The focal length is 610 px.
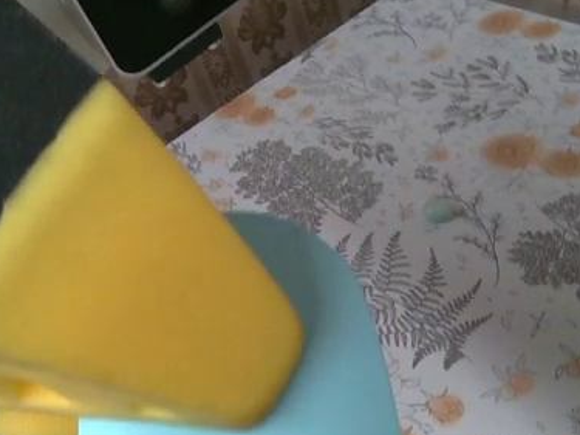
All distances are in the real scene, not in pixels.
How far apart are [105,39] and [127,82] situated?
554mm

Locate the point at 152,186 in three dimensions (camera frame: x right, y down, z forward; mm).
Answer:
(-15, -3, 66)

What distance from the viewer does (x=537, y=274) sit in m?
0.408

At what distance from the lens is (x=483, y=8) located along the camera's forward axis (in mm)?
637

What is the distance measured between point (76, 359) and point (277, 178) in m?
0.487

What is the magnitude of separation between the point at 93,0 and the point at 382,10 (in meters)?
0.608

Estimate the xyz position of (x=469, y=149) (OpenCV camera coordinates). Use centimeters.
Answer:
(14.1, -5.3, 50.5)

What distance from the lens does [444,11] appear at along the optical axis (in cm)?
65.4

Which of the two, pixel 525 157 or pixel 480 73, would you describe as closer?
pixel 525 157

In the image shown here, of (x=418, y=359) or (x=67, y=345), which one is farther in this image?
(x=418, y=359)

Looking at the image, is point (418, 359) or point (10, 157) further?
point (418, 359)

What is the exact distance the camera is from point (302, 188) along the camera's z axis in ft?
1.732

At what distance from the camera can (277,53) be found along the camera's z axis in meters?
0.751

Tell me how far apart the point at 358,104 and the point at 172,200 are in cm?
53.4

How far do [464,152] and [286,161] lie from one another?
0.152 metres

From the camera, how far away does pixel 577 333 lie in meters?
0.373

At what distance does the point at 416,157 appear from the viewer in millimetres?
515

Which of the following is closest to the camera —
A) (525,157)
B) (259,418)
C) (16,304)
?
(16,304)

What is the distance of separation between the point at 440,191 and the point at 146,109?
0.358 meters

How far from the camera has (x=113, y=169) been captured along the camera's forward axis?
2.48 inches

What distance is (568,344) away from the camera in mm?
370

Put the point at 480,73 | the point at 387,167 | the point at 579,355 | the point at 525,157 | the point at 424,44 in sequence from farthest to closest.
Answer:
the point at 424,44 → the point at 480,73 → the point at 387,167 → the point at 525,157 → the point at 579,355

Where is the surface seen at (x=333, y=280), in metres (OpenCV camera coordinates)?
(0.006, 0.009, 0.090)
